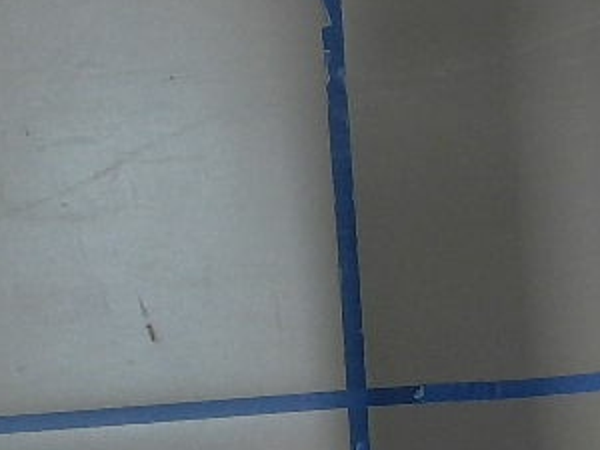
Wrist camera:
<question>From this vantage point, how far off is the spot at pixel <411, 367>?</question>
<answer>48.9 centimeters.</answer>
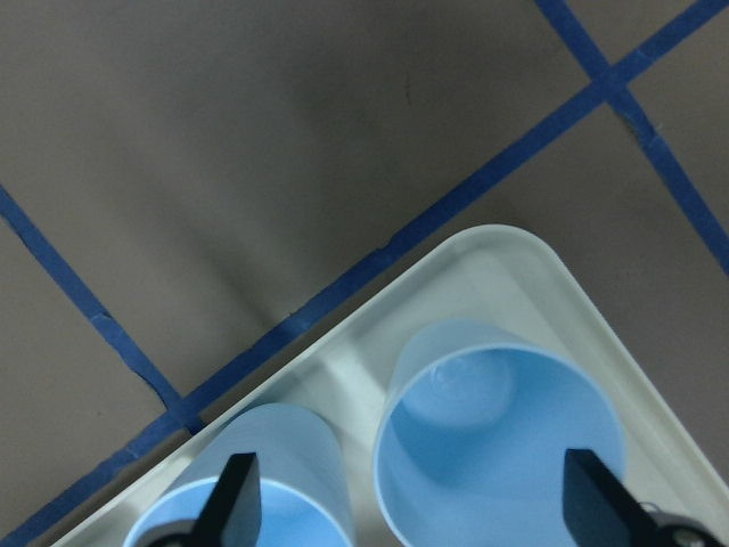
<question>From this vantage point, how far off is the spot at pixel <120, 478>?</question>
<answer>24.8 centimeters.</answer>
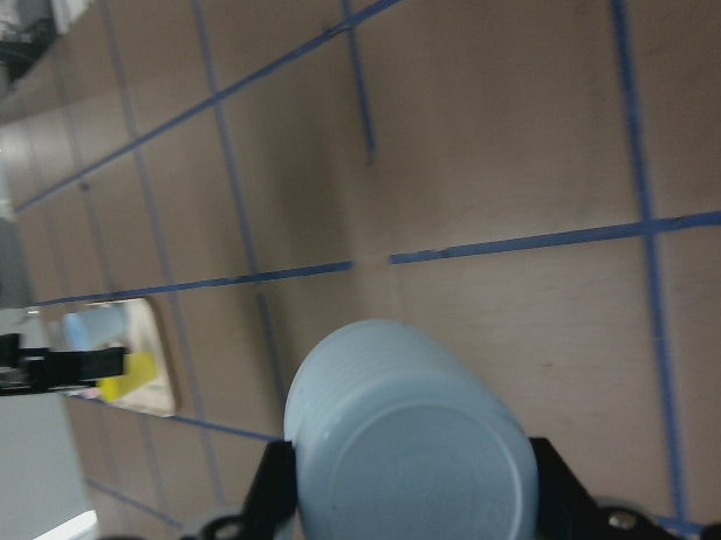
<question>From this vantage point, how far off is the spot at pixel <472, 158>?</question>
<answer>46.0 centimeters.</answer>
